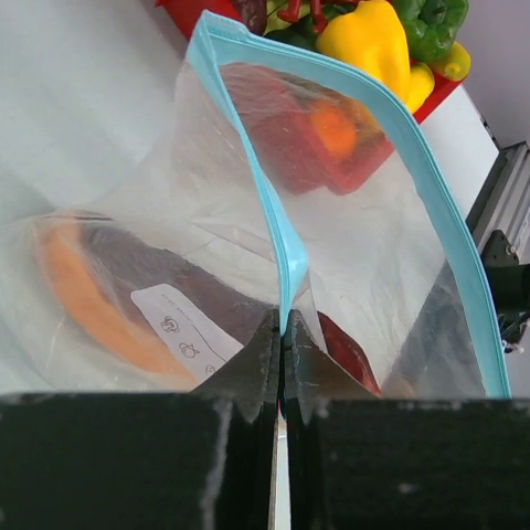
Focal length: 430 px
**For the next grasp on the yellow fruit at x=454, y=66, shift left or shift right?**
right

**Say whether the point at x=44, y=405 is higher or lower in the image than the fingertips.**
lower

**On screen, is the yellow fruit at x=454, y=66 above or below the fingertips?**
above

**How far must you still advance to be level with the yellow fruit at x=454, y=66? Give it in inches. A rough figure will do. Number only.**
14

